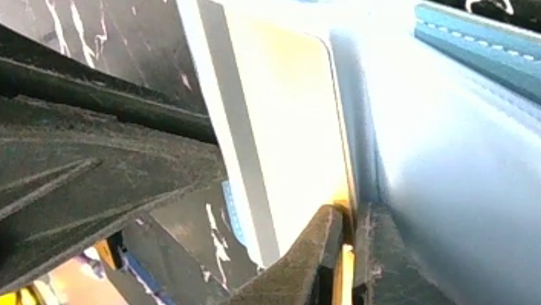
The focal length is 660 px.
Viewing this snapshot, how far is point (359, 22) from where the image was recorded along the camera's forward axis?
4.99 inches

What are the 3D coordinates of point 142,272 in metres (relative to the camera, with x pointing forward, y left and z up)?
(0.396, 0.070, -0.068)

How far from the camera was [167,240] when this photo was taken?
33.2 cm

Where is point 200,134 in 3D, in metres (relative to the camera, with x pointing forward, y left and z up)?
(0.194, 0.019, 0.005)

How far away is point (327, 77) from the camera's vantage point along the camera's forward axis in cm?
13.6

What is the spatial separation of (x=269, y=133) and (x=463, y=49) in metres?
0.069

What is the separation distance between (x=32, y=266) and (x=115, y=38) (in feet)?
0.330

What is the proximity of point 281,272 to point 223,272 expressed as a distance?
17.4cm

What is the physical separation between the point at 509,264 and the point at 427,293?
1.46 inches

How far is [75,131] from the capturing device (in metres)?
0.177

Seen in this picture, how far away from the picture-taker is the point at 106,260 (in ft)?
1.439

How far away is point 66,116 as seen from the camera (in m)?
0.180

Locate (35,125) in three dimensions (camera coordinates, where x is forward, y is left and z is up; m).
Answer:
(0.174, 0.056, 0.007)

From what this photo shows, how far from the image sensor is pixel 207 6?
16.5 cm

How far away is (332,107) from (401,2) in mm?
29

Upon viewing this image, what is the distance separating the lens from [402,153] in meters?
0.131

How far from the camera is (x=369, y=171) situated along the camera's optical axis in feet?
0.467

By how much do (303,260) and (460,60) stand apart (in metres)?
0.043

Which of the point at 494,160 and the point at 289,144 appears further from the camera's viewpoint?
the point at 289,144
